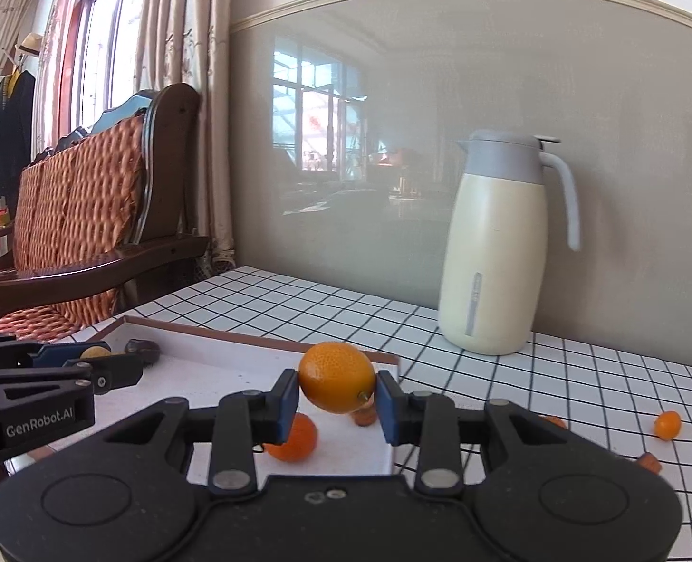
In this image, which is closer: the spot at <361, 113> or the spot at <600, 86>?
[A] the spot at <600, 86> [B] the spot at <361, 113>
[A] the spot at <600, 86>

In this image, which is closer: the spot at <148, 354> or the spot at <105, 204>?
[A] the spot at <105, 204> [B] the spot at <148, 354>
[B] the spot at <148, 354>

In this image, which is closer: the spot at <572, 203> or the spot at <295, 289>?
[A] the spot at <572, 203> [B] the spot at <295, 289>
[A] the spot at <572, 203>

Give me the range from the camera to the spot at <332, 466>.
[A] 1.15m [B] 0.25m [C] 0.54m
[B] 0.25m

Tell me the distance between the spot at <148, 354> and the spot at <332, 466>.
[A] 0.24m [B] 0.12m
[A] 0.24m

